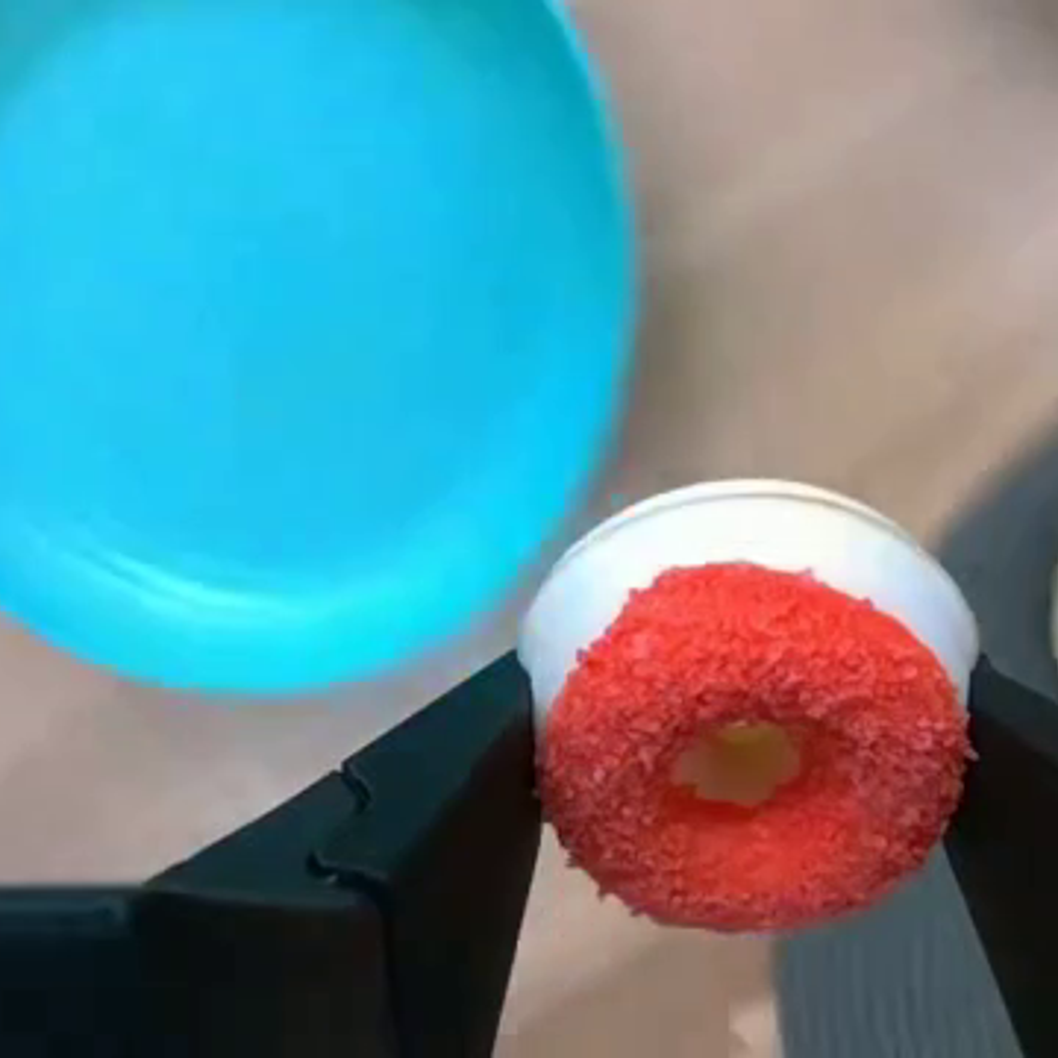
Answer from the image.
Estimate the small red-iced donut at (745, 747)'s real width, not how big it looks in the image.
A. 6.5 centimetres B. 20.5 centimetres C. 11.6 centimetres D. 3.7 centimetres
D.
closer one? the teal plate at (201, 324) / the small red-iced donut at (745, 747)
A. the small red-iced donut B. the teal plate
A.
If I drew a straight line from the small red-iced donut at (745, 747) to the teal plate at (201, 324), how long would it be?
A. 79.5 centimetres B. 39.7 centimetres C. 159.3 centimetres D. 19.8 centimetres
D.
